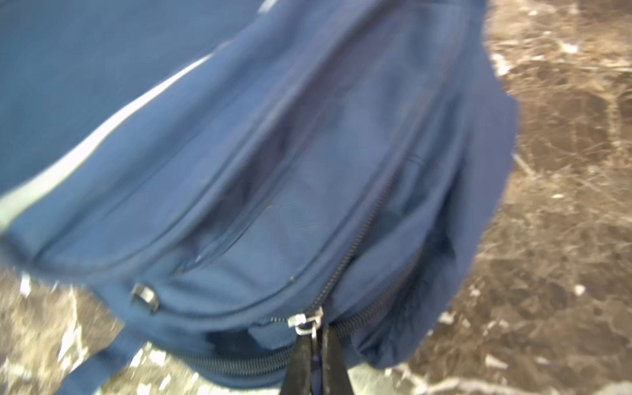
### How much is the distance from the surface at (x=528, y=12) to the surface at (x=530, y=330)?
Just about 21.5 cm.

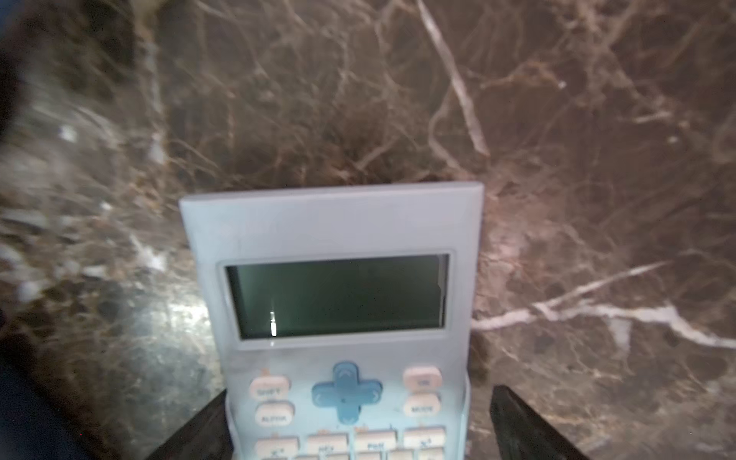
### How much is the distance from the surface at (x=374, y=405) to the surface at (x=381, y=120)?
Just about 8.1 cm.

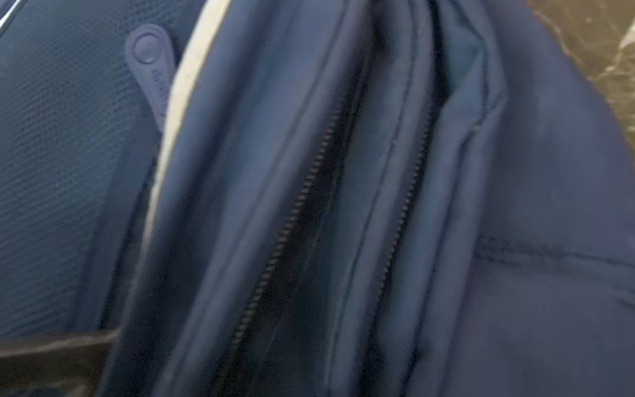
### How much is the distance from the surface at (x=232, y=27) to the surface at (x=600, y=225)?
Just about 10.1 cm.

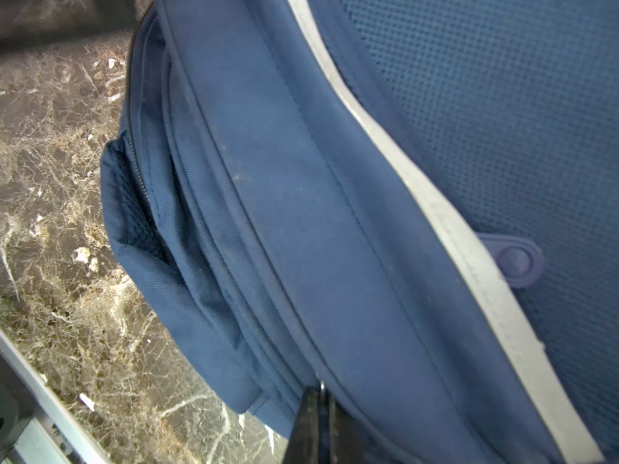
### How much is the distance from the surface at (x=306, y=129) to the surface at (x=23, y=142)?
Just about 30.5 cm.

